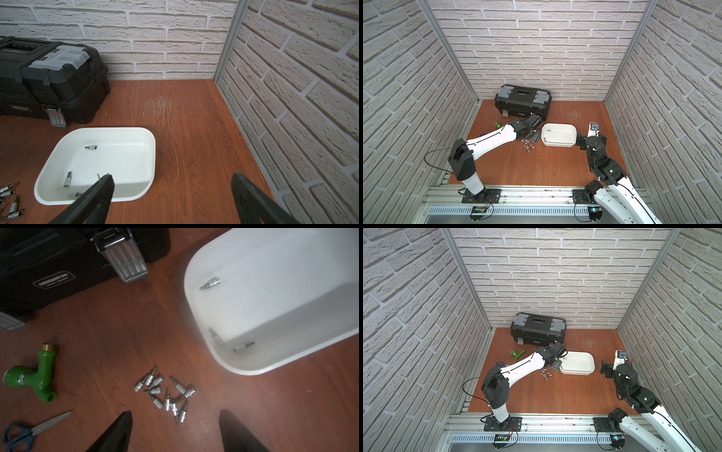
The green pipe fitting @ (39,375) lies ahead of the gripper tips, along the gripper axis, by 128mm.
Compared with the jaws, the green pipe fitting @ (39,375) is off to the left.
